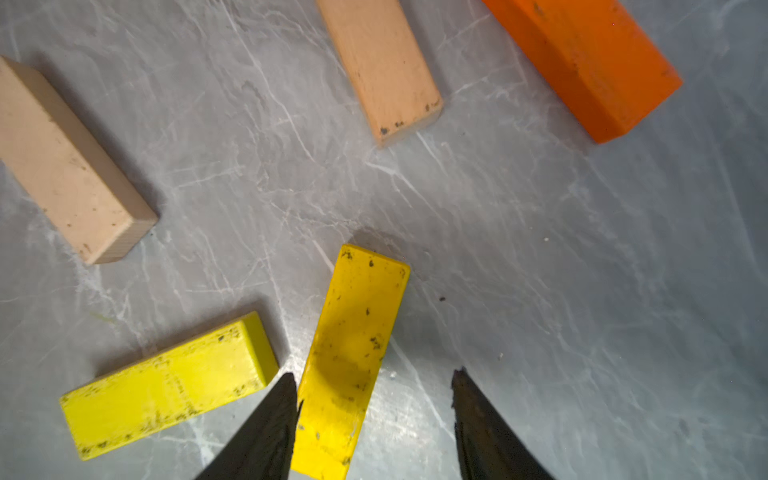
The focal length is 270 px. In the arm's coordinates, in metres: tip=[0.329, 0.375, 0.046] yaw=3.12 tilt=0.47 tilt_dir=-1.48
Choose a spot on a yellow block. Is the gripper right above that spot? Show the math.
Yellow block: at (353, 353)
Spot straight below the gripper: (379, 368)
Offset right in the image ≈ -0.010 m
Offset up in the image ≈ 0.005 m
Image right, in the arm's axes = (cos(yaw), sin(yaw)) = (cos(3.12), sin(3.12)) = (-1.000, 0.022)
Image up, in the arm's axes = (-sin(yaw), cos(yaw)) = (-0.022, -1.000)
Move = offset right · image right + offset up · image up = -0.010 · (-1.000, 0.022) + 0.005 · (-0.022, -1.000) = (0.010, -0.005) m
Target = tip + move = (0.329, 0.375) + (0.010, -0.005) = (0.339, 0.370) m
Distance to move = √(0.010² + (-0.005)²) = 0.011 m
Lined up (within 0.02 m)? 0.011 < 0.02, so yes
